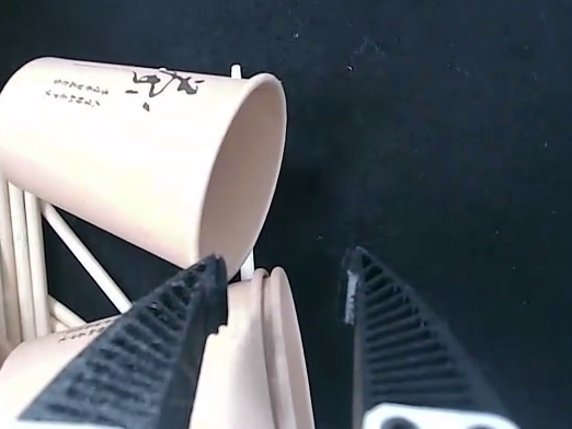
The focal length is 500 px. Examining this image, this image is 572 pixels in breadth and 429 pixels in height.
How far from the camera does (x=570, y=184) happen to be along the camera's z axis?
212mm

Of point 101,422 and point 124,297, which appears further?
point 124,297

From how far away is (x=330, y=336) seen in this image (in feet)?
0.67

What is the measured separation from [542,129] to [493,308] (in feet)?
0.26

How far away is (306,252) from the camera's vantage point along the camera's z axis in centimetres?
21.0

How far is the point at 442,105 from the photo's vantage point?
219mm

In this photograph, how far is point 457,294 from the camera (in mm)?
206

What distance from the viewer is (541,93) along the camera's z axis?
0.720 ft

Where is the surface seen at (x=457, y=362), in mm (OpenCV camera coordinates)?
(32, 28, 97)

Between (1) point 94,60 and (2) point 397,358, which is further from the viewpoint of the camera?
(1) point 94,60

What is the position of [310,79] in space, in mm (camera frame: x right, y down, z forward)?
(11, -60, 222)

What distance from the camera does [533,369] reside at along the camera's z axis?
7.95 inches

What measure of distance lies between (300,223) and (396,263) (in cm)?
4.2

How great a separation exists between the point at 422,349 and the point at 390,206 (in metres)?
0.12

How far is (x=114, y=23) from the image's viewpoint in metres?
0.23

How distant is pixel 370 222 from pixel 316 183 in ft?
0.09

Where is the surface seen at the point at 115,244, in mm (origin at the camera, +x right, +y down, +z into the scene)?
(-73, 13, 211)

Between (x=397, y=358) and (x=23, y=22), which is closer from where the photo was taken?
(x=397, y=358)

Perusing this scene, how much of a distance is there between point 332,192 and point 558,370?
0.11 metres

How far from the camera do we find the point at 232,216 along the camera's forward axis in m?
0.21

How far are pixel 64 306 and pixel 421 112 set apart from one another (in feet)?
0.57
